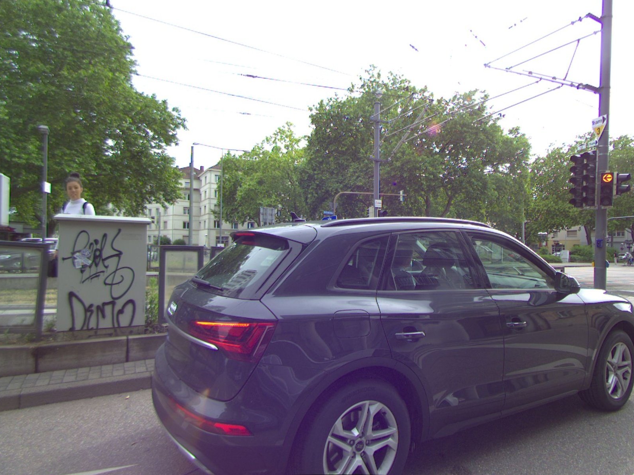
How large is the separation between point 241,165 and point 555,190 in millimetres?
57900

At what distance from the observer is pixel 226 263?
10.3 ft

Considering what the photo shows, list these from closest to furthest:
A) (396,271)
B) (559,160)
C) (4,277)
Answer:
(396,271)
(4,277)
(559,160)

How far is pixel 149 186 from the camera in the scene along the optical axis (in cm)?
3263

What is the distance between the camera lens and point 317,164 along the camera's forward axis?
47116 mm

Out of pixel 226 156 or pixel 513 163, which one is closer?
pixel 513 163

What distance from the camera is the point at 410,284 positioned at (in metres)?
3.39

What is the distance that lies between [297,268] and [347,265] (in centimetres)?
39

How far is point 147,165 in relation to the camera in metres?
31.6

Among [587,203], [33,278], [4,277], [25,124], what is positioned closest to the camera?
[33,278]

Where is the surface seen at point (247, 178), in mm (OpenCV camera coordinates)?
(-10654, -8755, 61079)

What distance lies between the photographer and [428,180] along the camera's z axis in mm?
34964

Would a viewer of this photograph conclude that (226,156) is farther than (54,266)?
Yes

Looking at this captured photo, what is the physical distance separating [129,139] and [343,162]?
23130 millimetres

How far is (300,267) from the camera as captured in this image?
222 cm

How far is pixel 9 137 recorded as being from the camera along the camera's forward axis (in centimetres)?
2284

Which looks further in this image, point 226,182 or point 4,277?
point 226,182

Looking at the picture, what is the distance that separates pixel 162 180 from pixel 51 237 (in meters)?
32.1

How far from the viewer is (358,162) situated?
150ft

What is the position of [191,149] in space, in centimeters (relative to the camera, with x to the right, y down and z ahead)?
(-998, -675, 3204)

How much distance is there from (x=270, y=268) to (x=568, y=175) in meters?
10.3

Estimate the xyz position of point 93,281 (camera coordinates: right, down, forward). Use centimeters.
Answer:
(-233, 44, 424)

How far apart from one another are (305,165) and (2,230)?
4137 cm
